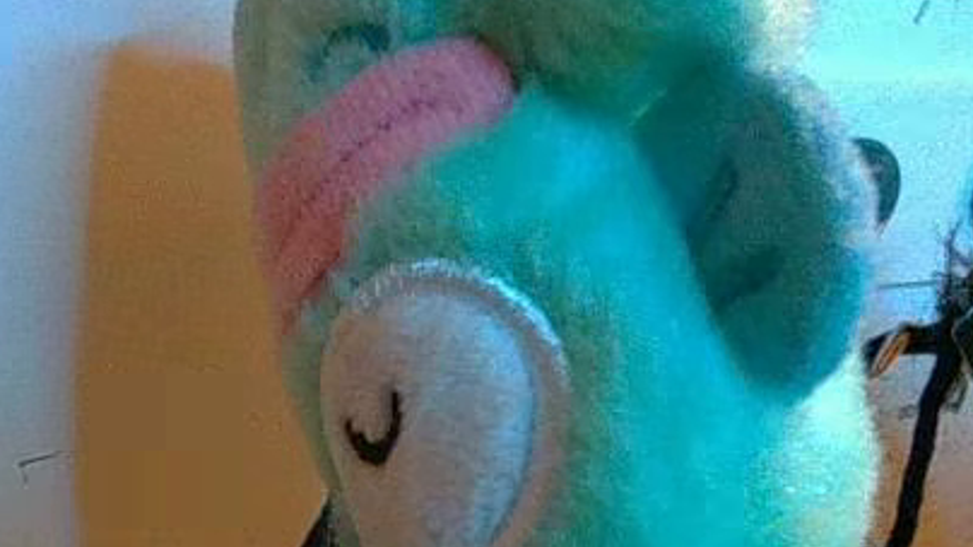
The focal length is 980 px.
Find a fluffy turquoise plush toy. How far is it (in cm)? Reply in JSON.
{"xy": [567, 225], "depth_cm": 6.0}
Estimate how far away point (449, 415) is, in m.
0.060
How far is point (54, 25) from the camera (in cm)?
12.1
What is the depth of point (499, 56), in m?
0.068
